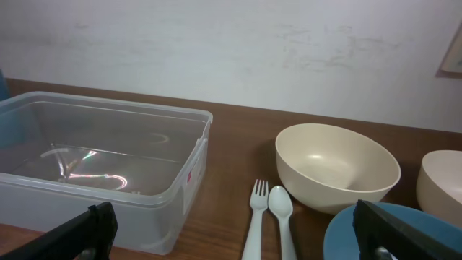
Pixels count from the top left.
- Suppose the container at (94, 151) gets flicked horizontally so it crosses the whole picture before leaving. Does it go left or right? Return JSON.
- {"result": "right"}
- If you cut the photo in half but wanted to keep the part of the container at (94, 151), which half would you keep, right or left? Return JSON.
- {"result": "left"}
